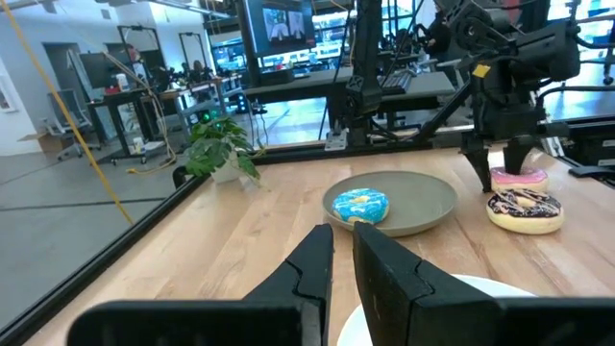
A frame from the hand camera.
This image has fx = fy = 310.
Operator: Which is the closer of the two, the point at x=405, y=134 or the point at x=9, y=245?
A) the point at x=9, y=245 B) the point at x=405, y=134
Robot: B
Operator: Which one is more in the foreground, the point at x=528, y=46 or the point at x=150, y=196?
A) the point at x=528, y=46 B) the point at x=150, y=196
Robot: A
Operator: The point at x=181, y=264 — depth?
A) 42 centimeters B) 9 centimeters C) 19 centimeters D) 4 centimeters
Robot: A
Operator: Depth to the point at x=96, y=126, please.
A) 759 centimeters B) 532 centimeters C) 373 centimeters
Robot: C
Operator: what depth is the point at x=316, y=86 at
A) 117 centimeters B) 231 centimeters
Robot: A
Operator: What is the Euclidean distance between the point at x=150, y=196 and the point at x=96, y=126?
A) 53 centimeters B) 165 centimeters C) 93 centimeters
Robot: B
